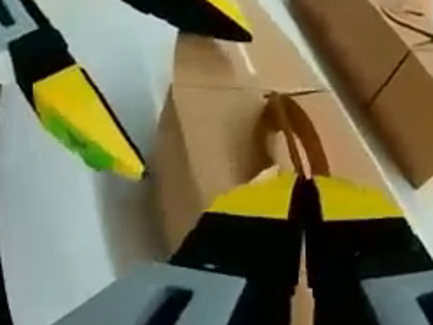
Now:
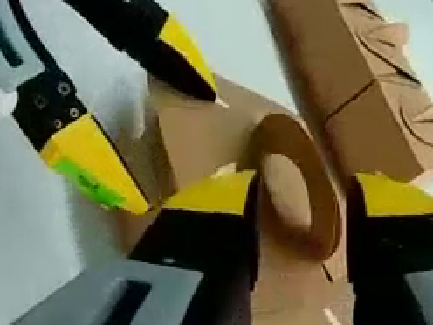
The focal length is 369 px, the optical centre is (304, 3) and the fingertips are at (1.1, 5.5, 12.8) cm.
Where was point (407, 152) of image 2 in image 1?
out of view
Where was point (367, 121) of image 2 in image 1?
[411, 95]
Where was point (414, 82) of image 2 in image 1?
out of view
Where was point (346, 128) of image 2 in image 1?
[391, 105]
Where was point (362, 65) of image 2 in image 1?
[394, 39]
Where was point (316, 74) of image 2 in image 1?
[351, 58]
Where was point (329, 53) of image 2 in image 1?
[358, 35]
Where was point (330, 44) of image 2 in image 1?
[358, 26]
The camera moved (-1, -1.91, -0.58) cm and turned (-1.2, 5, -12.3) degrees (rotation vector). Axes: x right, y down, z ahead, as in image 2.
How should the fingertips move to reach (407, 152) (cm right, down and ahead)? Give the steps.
Match in image 1: out of view, so can't triangulate
Depth ≈ 27.7 cm
Right of the camera ≈ 8.5 cm
Down from the camera ≈ 12.3 cm
Offset = (right, down, depth) − fingertips = (8.5, 12.3, 27.7) − (1.1, 5.5, 12.8) = (7.4, 6.8, 14.9) cm
Between the fingers? no
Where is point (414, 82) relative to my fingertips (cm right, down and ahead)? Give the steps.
Match in image 1: out of view, so can't triangulate
Depth ≈ 36.7 cm
Right of the camera ≈ 11.5 cm
Down from the camera ≈ 8.3 cm
Offset = (right, down, depth) − fingertips = (11.5, 8.3, 36.7) − (1.1, 5.5, 12.8) = (10.4, 2.8, 23.9) cm
Between the fingers? no
